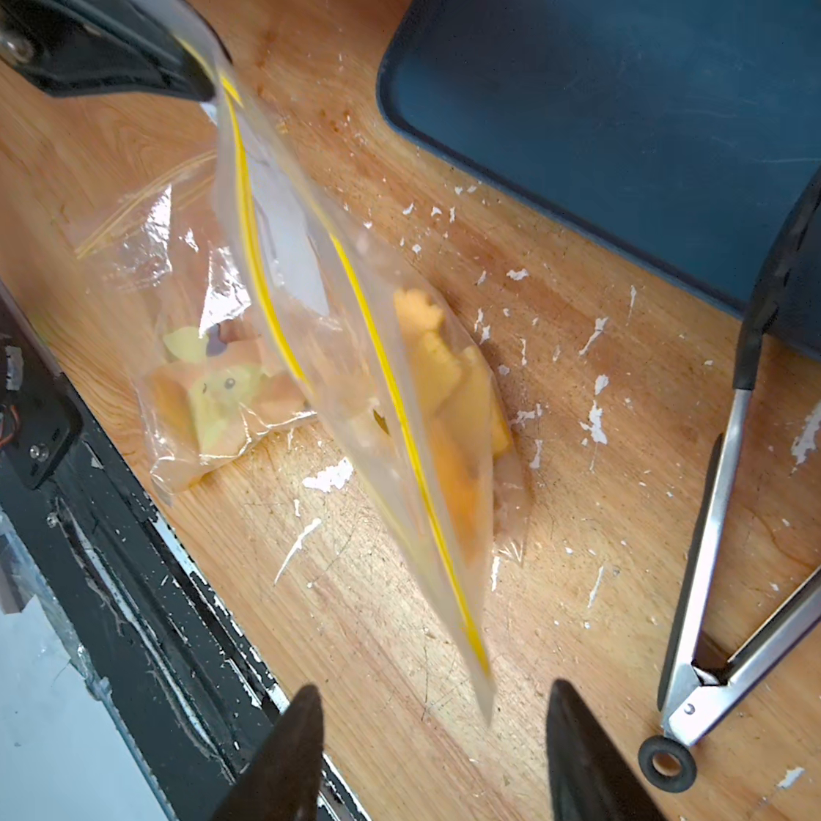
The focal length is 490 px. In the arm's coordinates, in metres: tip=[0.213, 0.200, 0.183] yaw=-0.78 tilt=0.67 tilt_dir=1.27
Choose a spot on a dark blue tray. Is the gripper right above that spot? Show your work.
Dark blue tray: pixel (659, 117)
Where the gripper would land: (553, 574)
Offset right in the picture ≈ 0.058 m
Offset up in the picture ≈ 0.213 m
Picture right, in the arm's axes = (cos(yaw), sin(yaw)) = (cos(-0.78), sin(-0.78)) = (0.711, -0.703)
Picture up, in the arm's axes = (-sin(yaw), cos(yaw)) = (0.703, 0.711)
Move = offset right · picture right + offset up · picture up = 0.058 · (0.711, -0.703) + 0.213 · (0.703, 0.711) = (0.191, 0.111) m
Goal = tip + move = (0.213, 0.200) + (0.191, 0.111) = (0.404, 0.311) m
Length of the move = √(0.191² + 0.111²) = 0.221 m
Lined up (within 0.02 m)? 0.221 ≥ 0.02, so no
